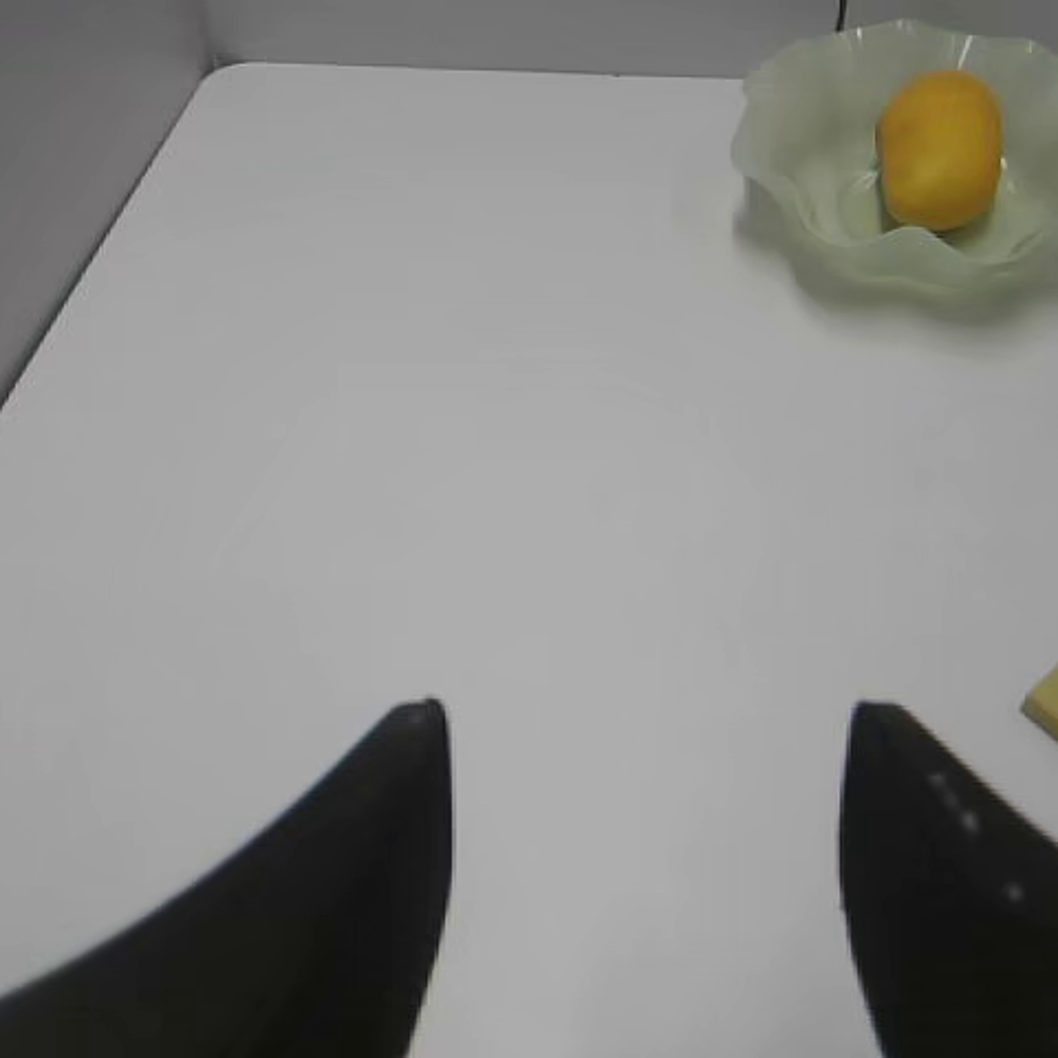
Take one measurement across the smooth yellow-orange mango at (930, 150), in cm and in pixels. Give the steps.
Actual size ≈ 6.0 cm
Endpoints: (880, 150), (1001, 150)
Apparent size = 1001 − 880 = 121 px
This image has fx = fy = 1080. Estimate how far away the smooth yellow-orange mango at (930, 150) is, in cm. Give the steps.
Distance from the camera = focal length × actual size ÷ apparent size = 1080 × 6.0 ÷ 121 = 53.6 cm
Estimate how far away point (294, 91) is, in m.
0.677
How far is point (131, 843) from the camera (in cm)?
36.1
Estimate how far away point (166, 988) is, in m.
0.068
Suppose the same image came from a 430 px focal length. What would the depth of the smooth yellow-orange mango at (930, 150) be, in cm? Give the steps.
Distance from the camera = focal length × actual size ÷ apparent size = 430 × 6.0 ÷ 121 = 21.3 cm
